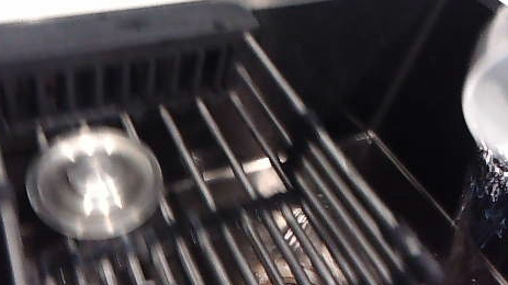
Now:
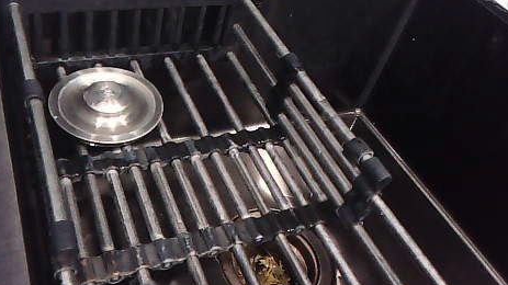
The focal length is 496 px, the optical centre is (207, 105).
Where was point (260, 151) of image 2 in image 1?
[277, 220]
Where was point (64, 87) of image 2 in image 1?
[44, 167]
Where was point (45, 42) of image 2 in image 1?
[21, 108]
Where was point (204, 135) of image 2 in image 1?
[213, 210]
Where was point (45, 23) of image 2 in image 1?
[18, 84]
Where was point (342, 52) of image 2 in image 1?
[355, 77]
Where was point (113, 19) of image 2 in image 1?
[98, 76]
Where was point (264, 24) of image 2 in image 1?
[274, 72]
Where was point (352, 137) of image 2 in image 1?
[395, 224]
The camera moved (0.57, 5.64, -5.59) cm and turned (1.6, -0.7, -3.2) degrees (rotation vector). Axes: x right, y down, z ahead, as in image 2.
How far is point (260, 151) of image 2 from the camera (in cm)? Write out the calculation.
Same point in image 1: (277, 220)
Lens distortion: small
With the camera's turn undone = (277, 220) rotated by (-1.6, 0.7, 3.2) degrees = (277, 239)
Disparity in y = 239 - 151 = 88 px
Pixels from centre = 239 - 105 = 134 px
Depth = (focal length · move down - pixels from centre · move ahead) / disparity = (496 · 5.64 - 134 · (-5.59)) / 88 = (2797.44 - (-749.06)) / 88 = 3546.5 / 88 = 40.3 cm
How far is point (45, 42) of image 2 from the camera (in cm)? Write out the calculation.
Same point in image 1: (21, 108)
Lens distortion: small
With the camera's turn undone = (21, 108) rotated by (-1.6, 0.7, 3.2) degrees = (28, 112)
Disparity in y = 112 - 42 = 70 px
Pixels from centre = 112 - 105 = 7 px
Depth = (focal length · move down - pixels from centre · move ahead) / disparity = (496 · 5.64 - 7 · (-5.59)) / 70 = (2797.44 - (-39.13)) / 70 = 2836.57 / 70 = 40.5 cm
